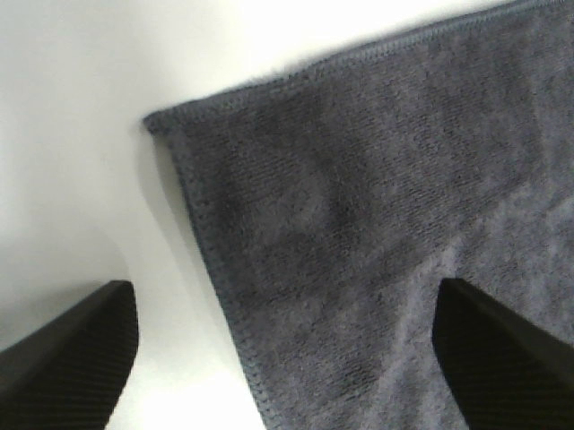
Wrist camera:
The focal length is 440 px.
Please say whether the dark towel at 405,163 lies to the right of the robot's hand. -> yes
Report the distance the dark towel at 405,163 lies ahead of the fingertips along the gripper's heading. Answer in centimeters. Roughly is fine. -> It's 5 cm.
